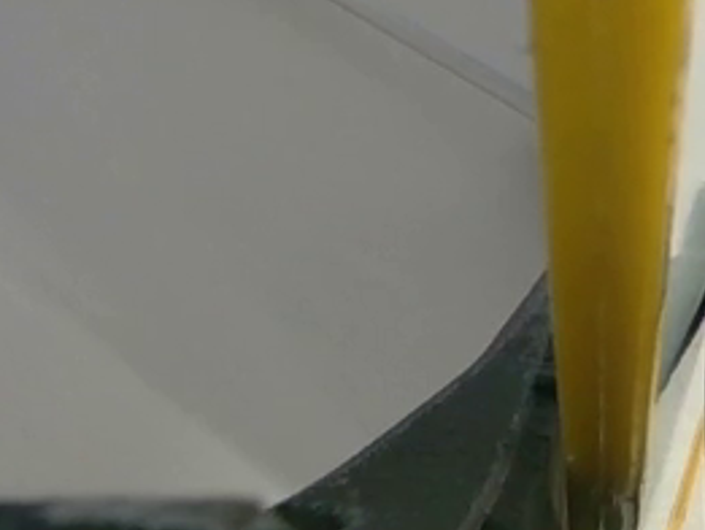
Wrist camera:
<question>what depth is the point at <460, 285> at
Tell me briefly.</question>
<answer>244 mm, roughly.</answer>
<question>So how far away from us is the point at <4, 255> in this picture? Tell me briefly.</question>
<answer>I'd estimate 210 mm.</answer>
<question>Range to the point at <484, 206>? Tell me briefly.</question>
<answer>It's 251 mm away.</answer>
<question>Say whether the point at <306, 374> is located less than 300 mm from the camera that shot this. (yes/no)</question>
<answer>Yes</answer>
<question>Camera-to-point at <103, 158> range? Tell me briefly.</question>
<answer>It's roughly 220 mm from the lens.</answer>
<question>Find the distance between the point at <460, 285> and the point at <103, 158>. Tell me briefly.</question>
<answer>approx 72 mm</answer>
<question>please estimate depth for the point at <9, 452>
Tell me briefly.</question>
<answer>Around 203 mm.</answer>
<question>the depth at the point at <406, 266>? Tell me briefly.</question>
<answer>Its depth is about 239 mm.</answer>
